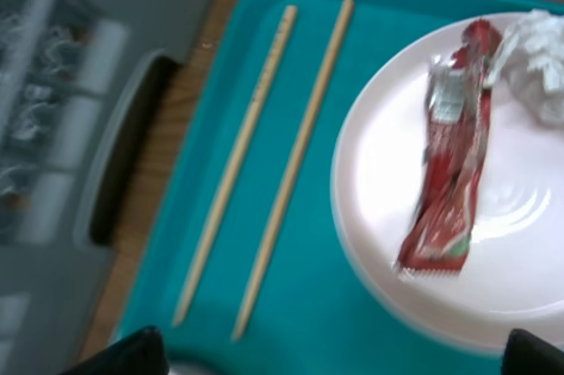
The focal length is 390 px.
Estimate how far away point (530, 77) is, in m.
0.196
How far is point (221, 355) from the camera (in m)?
0.265
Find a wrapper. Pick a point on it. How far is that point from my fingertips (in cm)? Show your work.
Where the fingertips would meet: pixel (332, 350), depth ≈ 9.5 cm
Wrapper: pixel (438, 239), depth ≈ 21.9 cm
Forward = object depth - fingertip depth = 21.9 - 9.5 = 12.4 cm
Right of the fingertips ≈ 6.0 cm
Down from the fingertips ≈ -1.7 cm
Distance = √(forward² + right² + down²) = √(12.4² + 6.0² + (-1.7)²) = 13.9 cm
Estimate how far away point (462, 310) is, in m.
0.218
